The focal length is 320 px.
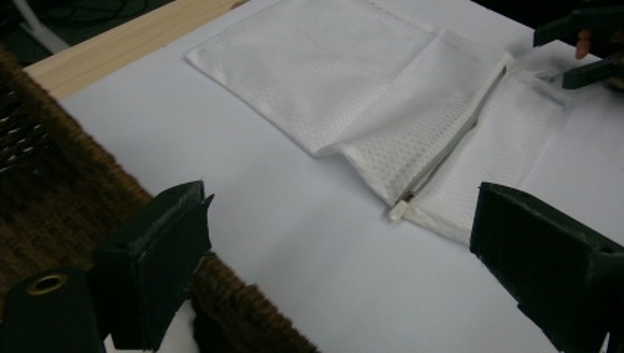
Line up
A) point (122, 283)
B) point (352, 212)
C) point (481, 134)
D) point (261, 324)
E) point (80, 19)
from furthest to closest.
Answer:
point (80, 19) > point (481, 134) > point (352, 212) > point (261, 324) > point (122, 283)

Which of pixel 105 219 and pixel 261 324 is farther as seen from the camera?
pixel 105 219

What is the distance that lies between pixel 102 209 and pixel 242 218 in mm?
111

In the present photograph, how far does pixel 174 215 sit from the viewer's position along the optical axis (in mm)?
77

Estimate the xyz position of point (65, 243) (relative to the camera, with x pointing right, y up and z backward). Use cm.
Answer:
(-18.7, -5.1, -24.0)

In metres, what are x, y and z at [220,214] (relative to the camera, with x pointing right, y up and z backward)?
(-0.078, -0.032, -0.271)

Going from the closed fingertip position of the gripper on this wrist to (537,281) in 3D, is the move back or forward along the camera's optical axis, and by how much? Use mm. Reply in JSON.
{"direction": "back", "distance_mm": 40}

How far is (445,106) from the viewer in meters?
0.332

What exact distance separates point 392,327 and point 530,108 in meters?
0.311

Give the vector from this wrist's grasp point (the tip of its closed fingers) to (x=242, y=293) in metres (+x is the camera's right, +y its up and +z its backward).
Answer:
(-0.038, -0.041, -0.017)

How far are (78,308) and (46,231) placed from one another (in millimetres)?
252

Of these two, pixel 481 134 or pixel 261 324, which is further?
pixel 481 134

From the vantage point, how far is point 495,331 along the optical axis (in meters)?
0.245

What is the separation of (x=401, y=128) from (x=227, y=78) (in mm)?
195

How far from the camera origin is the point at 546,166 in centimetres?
33.4

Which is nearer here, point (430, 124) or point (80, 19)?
point (430, 124)

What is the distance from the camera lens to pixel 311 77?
1.201ft

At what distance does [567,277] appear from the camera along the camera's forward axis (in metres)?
0.066

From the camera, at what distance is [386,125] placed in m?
0.325

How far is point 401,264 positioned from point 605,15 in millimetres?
370

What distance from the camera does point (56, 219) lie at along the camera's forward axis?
0.248 m

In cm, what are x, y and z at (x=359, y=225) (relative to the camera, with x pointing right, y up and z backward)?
(4.1, -4.3, -27.9)

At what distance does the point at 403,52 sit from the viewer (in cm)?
40.8

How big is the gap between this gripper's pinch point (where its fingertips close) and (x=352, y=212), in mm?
175

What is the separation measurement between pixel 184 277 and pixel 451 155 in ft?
0.983

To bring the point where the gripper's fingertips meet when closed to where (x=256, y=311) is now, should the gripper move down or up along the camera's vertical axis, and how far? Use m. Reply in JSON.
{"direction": "down", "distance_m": 0.046}

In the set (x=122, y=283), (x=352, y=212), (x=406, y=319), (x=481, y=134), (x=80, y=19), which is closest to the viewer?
(x=122, y=283)
